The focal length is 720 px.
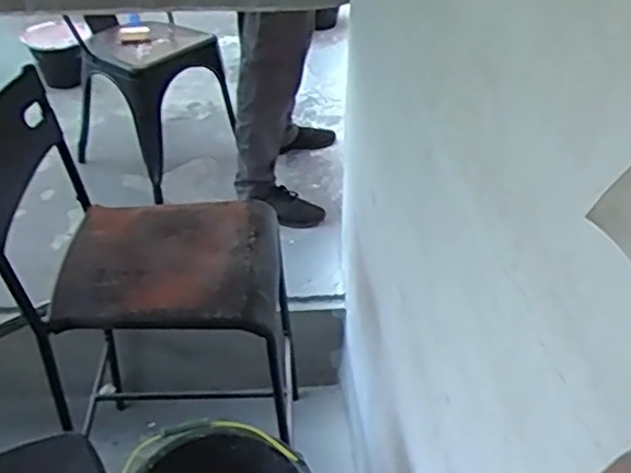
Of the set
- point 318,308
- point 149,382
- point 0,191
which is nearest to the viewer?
point 0,191

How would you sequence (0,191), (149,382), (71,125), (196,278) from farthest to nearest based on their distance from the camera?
(71,125), (149,382), (196,278), (0,191)

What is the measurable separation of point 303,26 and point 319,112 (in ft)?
2.245

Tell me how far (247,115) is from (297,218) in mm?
319

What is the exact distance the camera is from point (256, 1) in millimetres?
1447

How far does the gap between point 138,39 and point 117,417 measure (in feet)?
3.654

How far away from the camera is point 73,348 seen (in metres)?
1.666

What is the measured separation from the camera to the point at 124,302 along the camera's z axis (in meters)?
1.263

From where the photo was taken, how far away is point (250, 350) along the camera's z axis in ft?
6.389

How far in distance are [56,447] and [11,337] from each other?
0.487 m

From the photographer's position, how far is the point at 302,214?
2.034 m

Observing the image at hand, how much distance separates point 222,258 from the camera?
4.397 feet

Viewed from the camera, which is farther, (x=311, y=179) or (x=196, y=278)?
(x=311, y=179)

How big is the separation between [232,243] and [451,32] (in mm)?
634

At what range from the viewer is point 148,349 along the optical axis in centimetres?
195.4

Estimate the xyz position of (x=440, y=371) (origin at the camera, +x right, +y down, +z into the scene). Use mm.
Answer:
(160, 173, 916)

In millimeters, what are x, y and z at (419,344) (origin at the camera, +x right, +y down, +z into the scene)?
(147, 153, 1021)

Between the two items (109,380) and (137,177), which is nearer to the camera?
(109,380)

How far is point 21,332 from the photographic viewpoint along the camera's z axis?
65.21 inches

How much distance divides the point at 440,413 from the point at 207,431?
382mm

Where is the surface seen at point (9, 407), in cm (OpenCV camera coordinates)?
(-80.1, 44.8, 186.3)

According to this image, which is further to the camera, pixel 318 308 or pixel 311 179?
pixel 311 179

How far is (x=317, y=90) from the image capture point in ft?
8.046
